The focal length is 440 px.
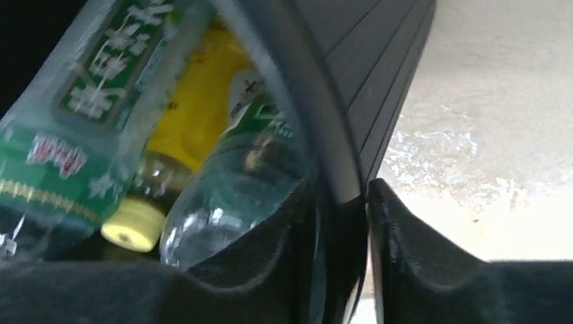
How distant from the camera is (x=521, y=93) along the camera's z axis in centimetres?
32.5

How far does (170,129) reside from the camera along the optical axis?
211 mm

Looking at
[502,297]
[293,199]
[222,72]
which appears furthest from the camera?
[222,72]

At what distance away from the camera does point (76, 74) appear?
7.44 inches

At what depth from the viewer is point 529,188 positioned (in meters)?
0.344

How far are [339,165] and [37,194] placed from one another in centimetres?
12.5

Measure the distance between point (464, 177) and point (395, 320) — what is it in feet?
1.030

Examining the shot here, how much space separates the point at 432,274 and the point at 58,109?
16.6 cm

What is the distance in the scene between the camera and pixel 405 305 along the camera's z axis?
0.229 feet

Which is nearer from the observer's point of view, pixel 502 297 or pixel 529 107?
pixel 502 297

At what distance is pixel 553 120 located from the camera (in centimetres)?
32.0

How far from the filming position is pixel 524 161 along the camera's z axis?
33.9 cm

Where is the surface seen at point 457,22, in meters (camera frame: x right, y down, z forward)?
(0.138, -0.113, 0.331)

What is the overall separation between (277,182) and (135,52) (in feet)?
0.310

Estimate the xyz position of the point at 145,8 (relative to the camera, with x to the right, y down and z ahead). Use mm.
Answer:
(-63, -69, 202)

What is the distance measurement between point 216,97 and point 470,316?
7.46 inches

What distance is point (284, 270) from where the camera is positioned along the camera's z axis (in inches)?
3.37

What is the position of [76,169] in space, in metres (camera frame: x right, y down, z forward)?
(-0.081, 0.003, 0.181)

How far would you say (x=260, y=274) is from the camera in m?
0.072

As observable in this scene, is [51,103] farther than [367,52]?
Yes

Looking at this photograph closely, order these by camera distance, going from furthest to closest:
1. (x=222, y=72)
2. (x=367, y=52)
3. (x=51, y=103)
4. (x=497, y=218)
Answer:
(x=497, y=218)
(x=222, y=72)
(x=51, y=103)
(x=367, y=52)

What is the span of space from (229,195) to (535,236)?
31.0 cm

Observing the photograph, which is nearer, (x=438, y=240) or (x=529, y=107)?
(x=438, y=240)
